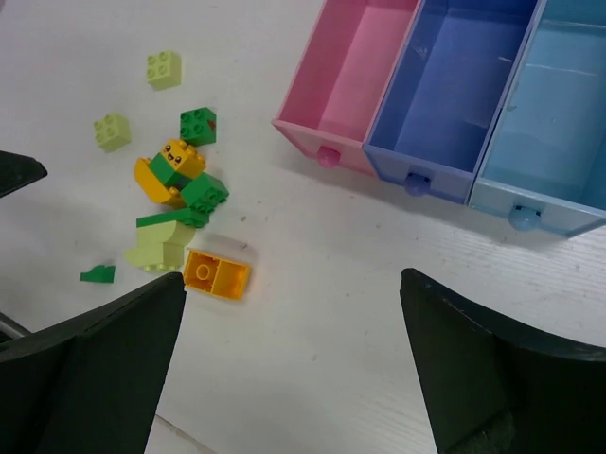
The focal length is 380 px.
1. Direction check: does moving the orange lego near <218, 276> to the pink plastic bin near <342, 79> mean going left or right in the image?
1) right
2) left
1) right
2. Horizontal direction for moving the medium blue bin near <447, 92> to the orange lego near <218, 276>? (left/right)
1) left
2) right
1) left
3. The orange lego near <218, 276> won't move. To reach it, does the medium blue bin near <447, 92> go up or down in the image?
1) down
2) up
1) down
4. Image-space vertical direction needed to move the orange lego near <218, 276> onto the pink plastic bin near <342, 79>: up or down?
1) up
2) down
1) up
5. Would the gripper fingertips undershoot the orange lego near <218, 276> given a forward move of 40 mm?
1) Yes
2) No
1) Yes
